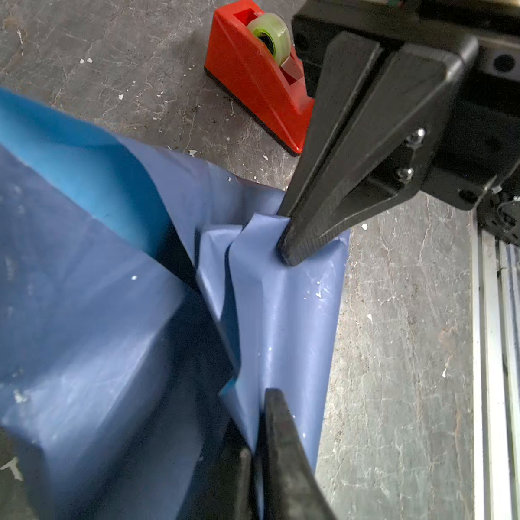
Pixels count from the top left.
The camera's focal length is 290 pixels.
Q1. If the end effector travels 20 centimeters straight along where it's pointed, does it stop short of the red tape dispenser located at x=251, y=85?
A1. yes

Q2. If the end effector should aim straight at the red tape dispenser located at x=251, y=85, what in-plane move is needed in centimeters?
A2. left 0.9, up 9.3

